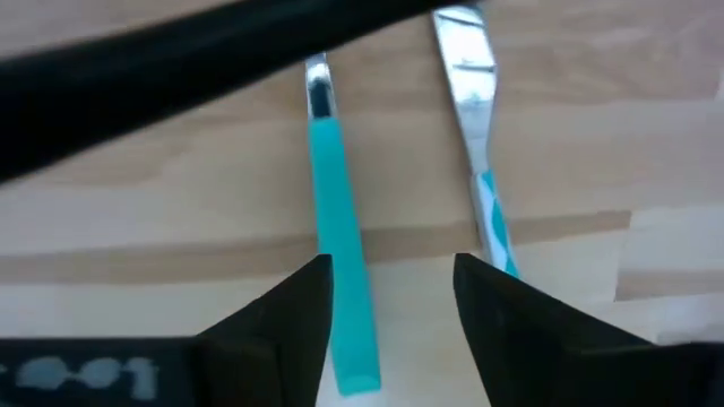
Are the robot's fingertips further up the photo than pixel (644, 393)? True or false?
True.
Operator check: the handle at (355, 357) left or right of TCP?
Left, as far as I can tell.
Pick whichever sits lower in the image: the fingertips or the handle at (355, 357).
In the image, the handle at (355, 357) appears lower than the fingertips.
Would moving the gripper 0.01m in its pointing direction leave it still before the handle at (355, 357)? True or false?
true
